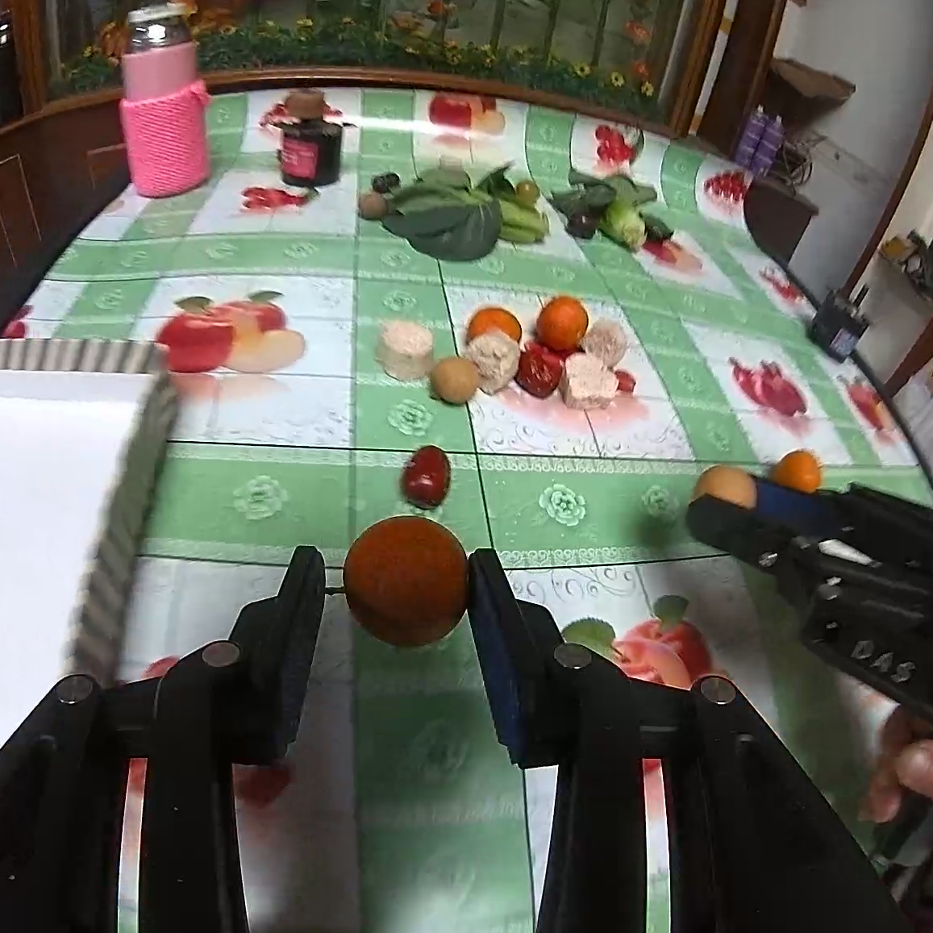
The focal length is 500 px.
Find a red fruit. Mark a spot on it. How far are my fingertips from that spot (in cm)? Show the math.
Where the fingertips would meet: pixel (392, 575), depth ≈ 13.1 cm
Red fruit: pixel (426, 477), depth ≈ 20.4 cm
Ahead = object depth - fingertip depth = 20.4 - 13.1 = 7.3 cm
Right of the fingertips ≈ 1.4 cm
Down from the fingertips ≈ -2.2 cm
Total distance = √(ahead² + right² + down²) = √(7.3² + 1.4² + (-2.2)²) = 7.8 cm
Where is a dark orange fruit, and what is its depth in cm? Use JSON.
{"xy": [406, 593], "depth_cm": 10.4}
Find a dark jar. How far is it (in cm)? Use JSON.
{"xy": [311, 149], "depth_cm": 38.0}
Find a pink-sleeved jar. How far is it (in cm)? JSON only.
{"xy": [162, 113], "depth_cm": 31.9}
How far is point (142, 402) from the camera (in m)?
0.174
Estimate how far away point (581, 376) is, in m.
0.254
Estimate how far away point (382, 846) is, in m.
0.124
